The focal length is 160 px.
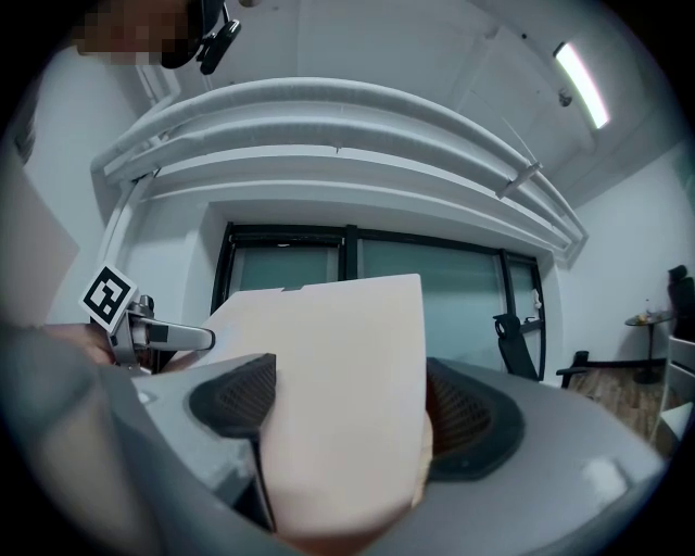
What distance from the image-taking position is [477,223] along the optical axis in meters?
1.078

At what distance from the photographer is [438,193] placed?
105.1 cm

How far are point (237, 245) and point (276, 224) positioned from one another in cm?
33.2

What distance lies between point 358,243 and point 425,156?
2.443 ft

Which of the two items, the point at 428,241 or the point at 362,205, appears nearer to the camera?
the point at 362,205

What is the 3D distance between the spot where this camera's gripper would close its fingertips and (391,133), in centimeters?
99.4

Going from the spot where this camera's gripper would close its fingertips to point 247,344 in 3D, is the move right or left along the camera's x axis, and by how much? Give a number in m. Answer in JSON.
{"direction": "left", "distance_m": 0.078}

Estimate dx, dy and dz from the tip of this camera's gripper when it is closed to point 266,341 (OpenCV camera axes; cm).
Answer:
(-5.8, -0.3, 1.0)

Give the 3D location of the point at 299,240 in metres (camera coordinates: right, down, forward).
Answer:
(-0.346, -0.258, 1.099)

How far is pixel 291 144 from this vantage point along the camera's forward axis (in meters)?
0.686

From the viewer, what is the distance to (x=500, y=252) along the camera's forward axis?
4.696ft

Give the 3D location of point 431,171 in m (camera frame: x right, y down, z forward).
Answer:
(0.546, -0.704, 0.904)

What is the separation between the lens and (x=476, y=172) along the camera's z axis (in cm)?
80.6

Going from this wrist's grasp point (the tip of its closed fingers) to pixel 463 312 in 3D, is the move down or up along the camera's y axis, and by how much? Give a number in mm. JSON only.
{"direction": "down", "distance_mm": 253}

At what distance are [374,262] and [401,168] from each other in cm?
68.0

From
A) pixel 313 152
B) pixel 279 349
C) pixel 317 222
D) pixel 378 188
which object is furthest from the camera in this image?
pixel 317 222

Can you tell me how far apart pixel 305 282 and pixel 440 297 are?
1080mm

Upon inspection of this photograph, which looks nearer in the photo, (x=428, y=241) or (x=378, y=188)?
(x=378, y=188)

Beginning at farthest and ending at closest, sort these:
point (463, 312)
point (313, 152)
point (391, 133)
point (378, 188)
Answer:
point (463, 312) → point (378, 188) → point (313, 152) → point (391, 133)

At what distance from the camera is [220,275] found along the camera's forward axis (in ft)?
3.137

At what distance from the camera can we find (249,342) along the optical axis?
120 millimetres

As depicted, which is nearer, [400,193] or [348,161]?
[348,161]

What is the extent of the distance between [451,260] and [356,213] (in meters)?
0.987

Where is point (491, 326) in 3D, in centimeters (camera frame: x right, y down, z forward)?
(140.2, 48.1, 127.9)

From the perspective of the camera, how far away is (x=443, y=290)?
4.188 ft

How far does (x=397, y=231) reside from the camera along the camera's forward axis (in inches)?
49.62

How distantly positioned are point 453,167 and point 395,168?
0.368 meters
